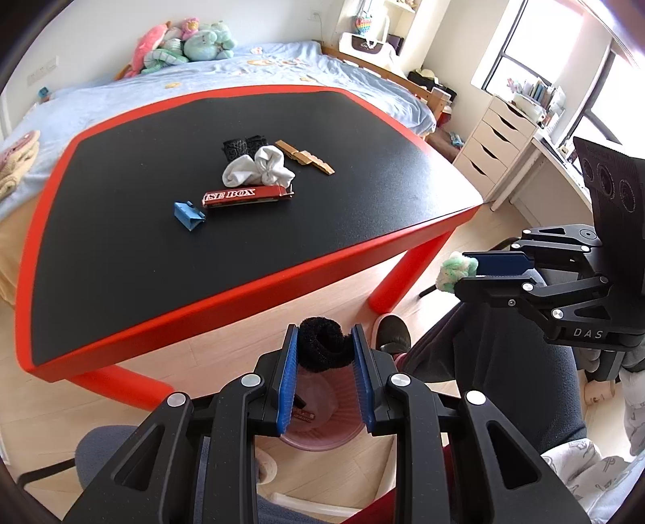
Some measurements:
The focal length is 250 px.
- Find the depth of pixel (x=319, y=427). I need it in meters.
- 0.506 meters
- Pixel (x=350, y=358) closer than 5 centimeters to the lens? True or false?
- false
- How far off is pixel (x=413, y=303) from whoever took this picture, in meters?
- 0.806 meters
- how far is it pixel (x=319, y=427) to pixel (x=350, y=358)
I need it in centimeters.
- 51.5 centimeters
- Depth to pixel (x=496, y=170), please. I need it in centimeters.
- 118.3 centimeters
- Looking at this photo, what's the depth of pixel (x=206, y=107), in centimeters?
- 35.6 centimeters
